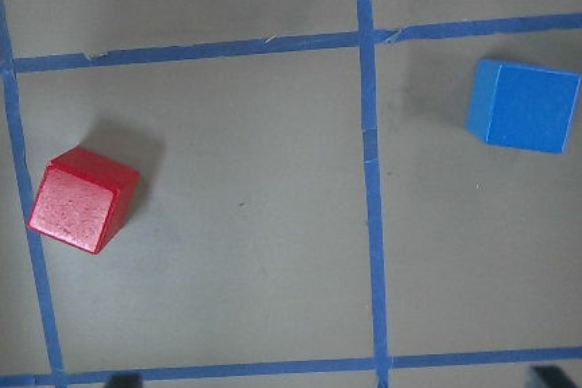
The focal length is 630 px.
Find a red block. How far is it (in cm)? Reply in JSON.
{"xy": [85, 190], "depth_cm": 39.4}
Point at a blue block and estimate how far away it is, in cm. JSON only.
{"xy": [522, 104], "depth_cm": 37.2}
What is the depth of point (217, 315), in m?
0.46
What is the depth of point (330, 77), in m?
0.42
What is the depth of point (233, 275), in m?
0.46
